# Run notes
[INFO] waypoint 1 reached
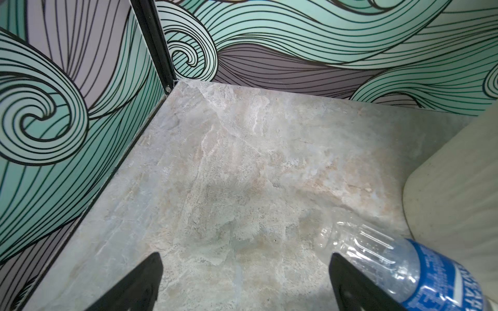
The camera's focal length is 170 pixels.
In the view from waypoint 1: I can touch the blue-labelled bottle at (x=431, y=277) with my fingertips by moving 0.160 meters to the right, 0.063 meters down and 0.027 meters forward.
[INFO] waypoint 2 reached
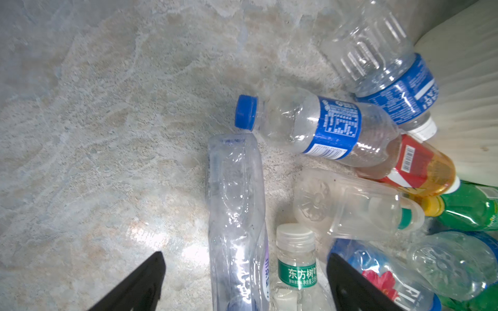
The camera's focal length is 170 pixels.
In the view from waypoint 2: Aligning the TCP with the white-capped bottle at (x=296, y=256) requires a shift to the right.
